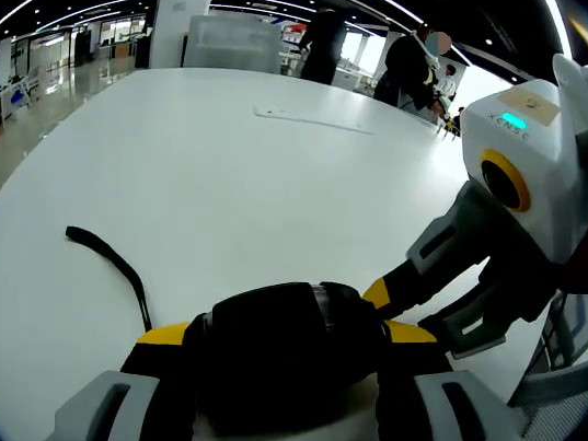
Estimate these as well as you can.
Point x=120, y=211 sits seven inches from the camera.
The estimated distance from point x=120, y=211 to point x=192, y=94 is seventeen inches.
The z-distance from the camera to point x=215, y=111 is sixteen inches.
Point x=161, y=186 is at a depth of nine inches.
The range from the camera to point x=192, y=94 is nineteen inches.
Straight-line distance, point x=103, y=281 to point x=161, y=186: five inches.
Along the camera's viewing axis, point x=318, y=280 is eight inches out.
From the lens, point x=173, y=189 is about nine inches away.
